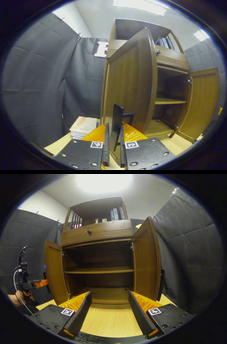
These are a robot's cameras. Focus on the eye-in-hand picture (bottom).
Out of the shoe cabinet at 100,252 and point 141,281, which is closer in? Point 141,281, it seems.
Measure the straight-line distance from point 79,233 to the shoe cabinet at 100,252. Estimated: 38.3 cm.
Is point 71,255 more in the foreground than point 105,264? Yes
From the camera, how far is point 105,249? Point 105,249 sits about 83.5 cm away.
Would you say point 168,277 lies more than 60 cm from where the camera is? Yes
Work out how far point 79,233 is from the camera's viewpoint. It's roughly 49.5 cm from the lens.
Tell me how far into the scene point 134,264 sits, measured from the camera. Approximately 45.6 cm.
